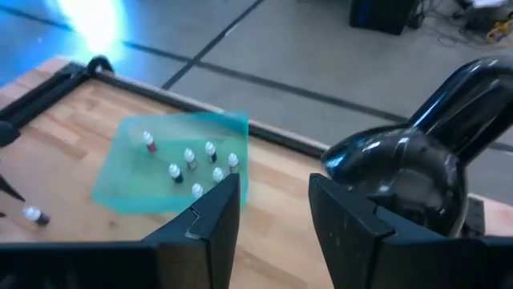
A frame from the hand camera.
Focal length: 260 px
From the hand's current position, the white cap located at x=209, y=145 is to the left.
The approach depth from the fingertips to the white cap located at x=209, y=145 is about 14.5 in.
